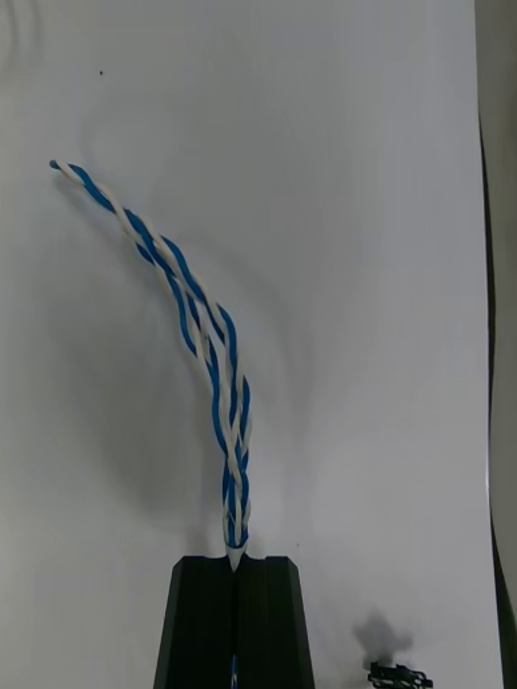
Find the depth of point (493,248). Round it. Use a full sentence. Point (493,248) lies at roughly 0.11 m from the camera.
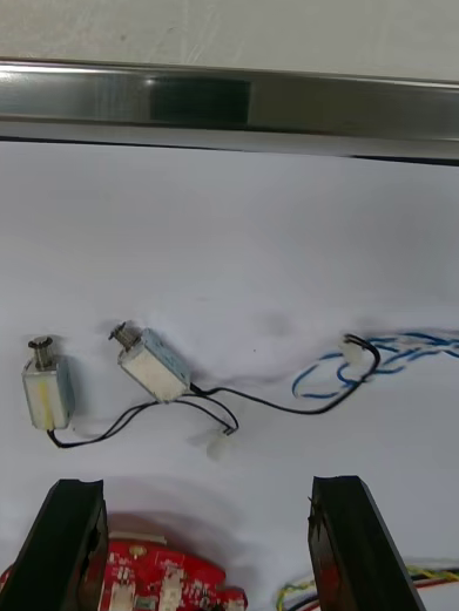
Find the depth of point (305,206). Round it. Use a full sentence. Point (305,206) lies at roughly 0.13 m from the camera.
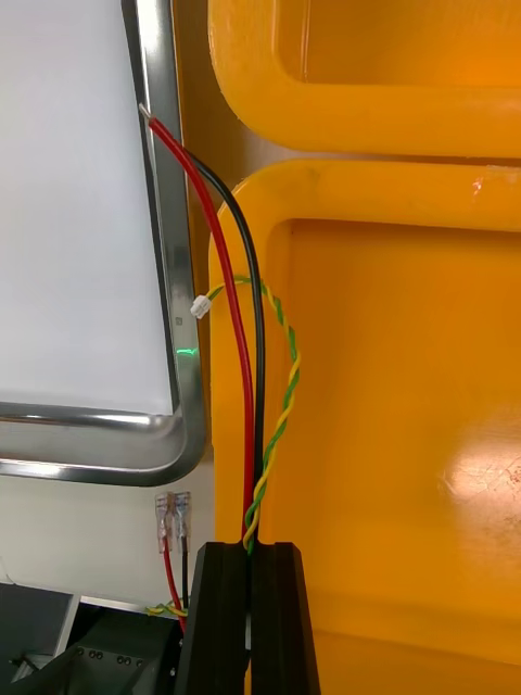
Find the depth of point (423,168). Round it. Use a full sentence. Point (423,168) lies at roughly 0.10 m from the camera.
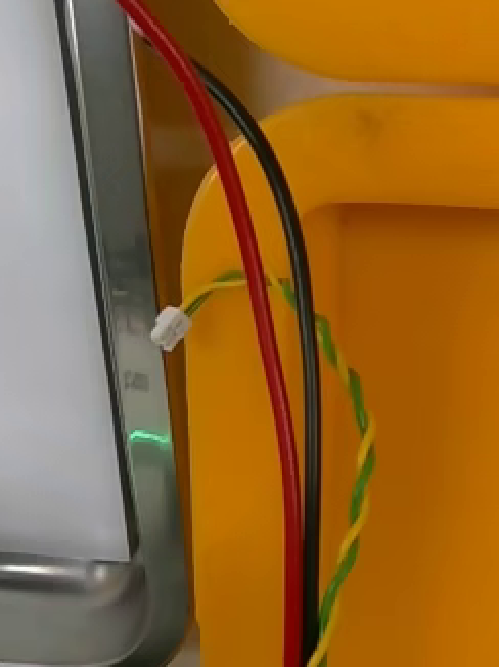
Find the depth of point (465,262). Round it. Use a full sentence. Point (465,262) lies at roughly 0.18 m from the camera.
